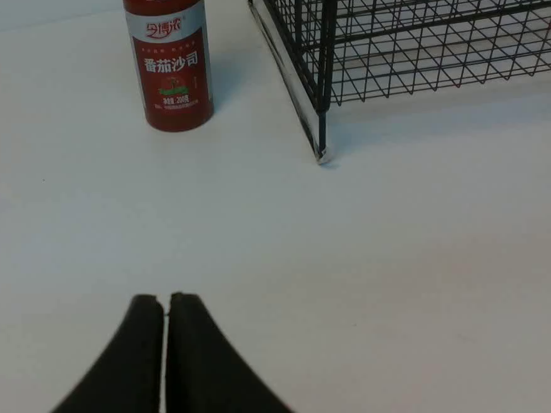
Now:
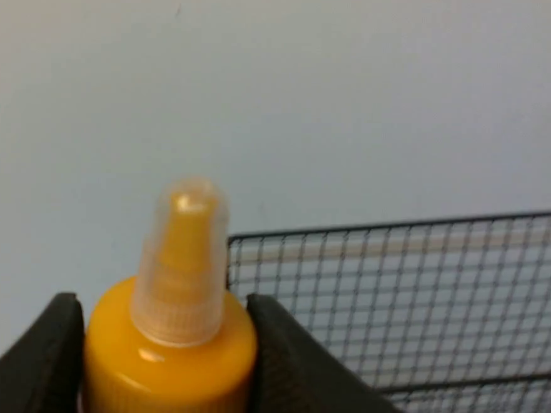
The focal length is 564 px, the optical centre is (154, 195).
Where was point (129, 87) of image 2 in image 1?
out of view
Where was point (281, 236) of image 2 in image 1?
out of view
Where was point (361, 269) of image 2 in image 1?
out of view
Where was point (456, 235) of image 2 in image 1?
out of view
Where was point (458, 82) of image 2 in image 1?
out of view
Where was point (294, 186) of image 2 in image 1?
out of view
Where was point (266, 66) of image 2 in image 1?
out of view
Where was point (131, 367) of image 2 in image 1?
moved
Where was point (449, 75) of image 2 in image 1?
out of view
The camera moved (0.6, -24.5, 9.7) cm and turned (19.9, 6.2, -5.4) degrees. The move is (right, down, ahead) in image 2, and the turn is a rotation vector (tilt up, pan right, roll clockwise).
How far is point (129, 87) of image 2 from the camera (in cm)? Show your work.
Same point in image 1: out of view, so can't triangulate
Estimated depth ~ 35.3 cm
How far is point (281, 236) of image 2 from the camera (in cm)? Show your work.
Same point in image 1: out of view, so can't triangulate
Estimated depth ~ 39.5 cm
